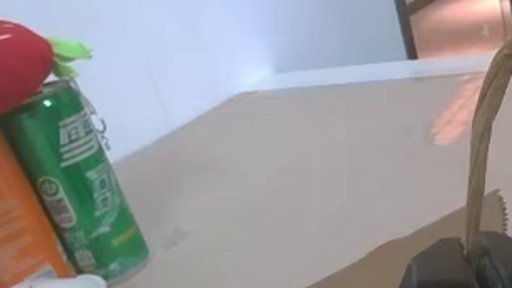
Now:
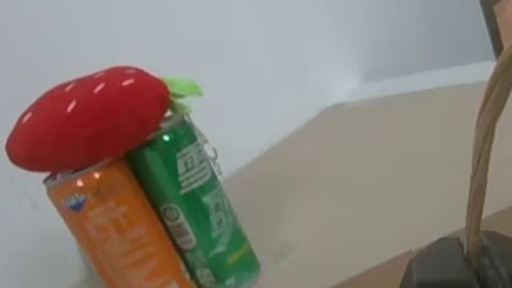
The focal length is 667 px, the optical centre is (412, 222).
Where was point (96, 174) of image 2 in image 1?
out of view
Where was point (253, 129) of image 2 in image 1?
[150, 112]
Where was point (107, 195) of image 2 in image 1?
out of view
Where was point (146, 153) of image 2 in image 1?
[23, 118]
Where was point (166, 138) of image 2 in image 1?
[47, 103]
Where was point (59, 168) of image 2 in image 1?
out of view
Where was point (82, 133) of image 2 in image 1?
out of view
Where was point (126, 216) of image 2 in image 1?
out of view
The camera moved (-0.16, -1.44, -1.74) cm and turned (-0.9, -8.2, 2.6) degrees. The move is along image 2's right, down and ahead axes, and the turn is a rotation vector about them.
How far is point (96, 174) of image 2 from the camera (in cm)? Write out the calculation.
In image 1: out of view, so can't triangulate
Depth ≈ 46.4 cm
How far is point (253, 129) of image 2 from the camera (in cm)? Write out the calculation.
In image 1: (150, 112)
Lens distortion: small
With the camera's turn undone = (150, 112) rotated by (0.9, 8.2, -2.6) degrees = (250, 116)
Parallax in y = 116 - 129 = -13 px
Pixels from centre = 116 - 222 = -106 px
Depth = (focal length * move down - pixels from centre * move ahead) / parallax = (667 * (-1.44) - (-106) * (-1.74)) / (-13) = (-960.48 - 184.44) / (-13) = -1144.92 / (-13) = 88.1 cm
